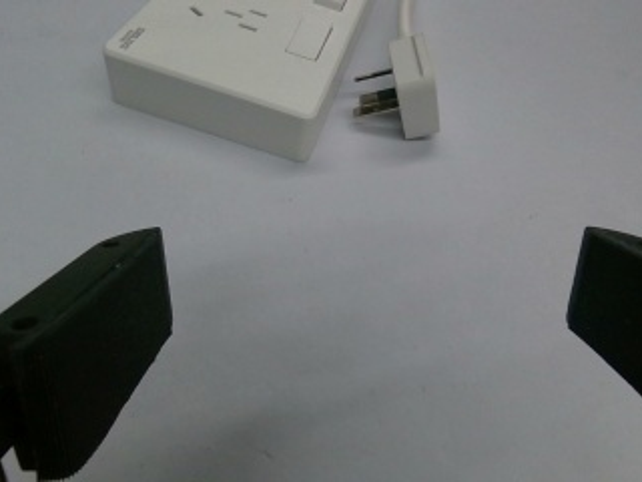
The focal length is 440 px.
Prompt: Find out if the surface at [364, 456] is farther than 20 cm from the camera
A: Yes
B: No
Response: B

Prompt: Find out if the plug near [414, 97] is farther than 32 cm from the camera
A: Yes
B: No
Response: B

Prompt: Find out if the surface at [546, 91] is farther than 40 cm from the camera
A: Yes
B: No
Response: B

